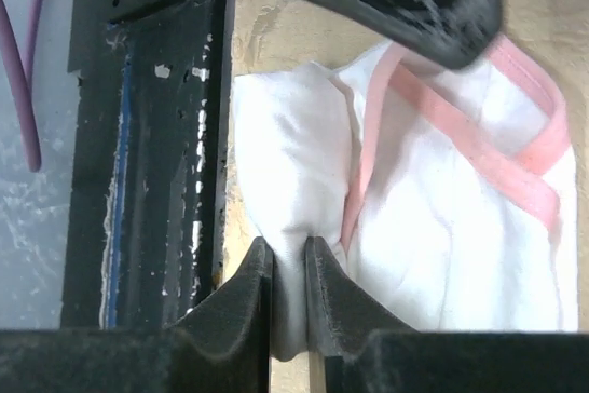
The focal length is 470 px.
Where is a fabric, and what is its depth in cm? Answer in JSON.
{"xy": [407, 157], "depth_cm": 15.2}
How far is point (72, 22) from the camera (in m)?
0.293
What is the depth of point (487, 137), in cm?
13.5
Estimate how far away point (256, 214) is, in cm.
14.0
